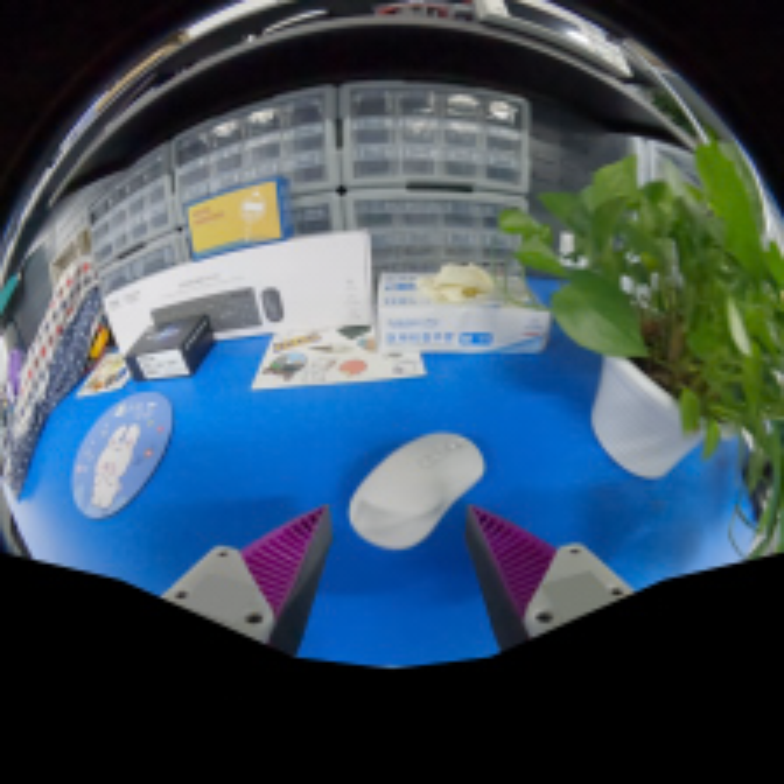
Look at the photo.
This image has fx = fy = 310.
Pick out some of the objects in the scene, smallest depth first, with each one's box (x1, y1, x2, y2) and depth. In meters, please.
1. white computer mouse: [350, 434, 486, 550]; 0.198 m
2. yellow blue box: [186, 178, 294, 259]; 0.318 m
3. small black box: [126, 315, 214, 382]; 0.337 m
4. clear plastic drawer cabinet: [290, 192, 343, 234]; 0.378 m
5. sticker sheet: [252, 326, 427, 388]; 0.384 m
6. clear plastic drawer cabinet: [343, 189, 528, 276]; 0.412 m

